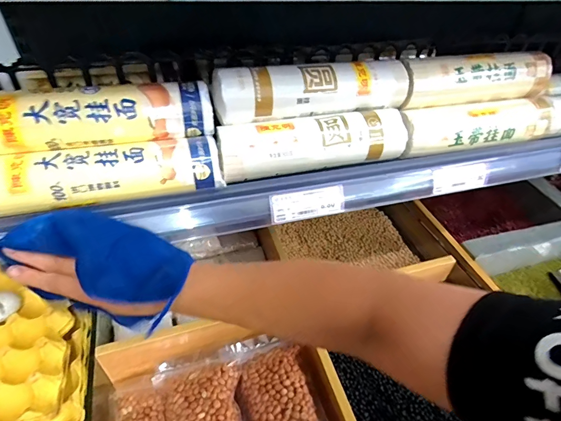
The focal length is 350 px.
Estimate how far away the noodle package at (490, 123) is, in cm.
49.8
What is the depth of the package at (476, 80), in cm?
49.3
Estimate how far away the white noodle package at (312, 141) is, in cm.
43.4
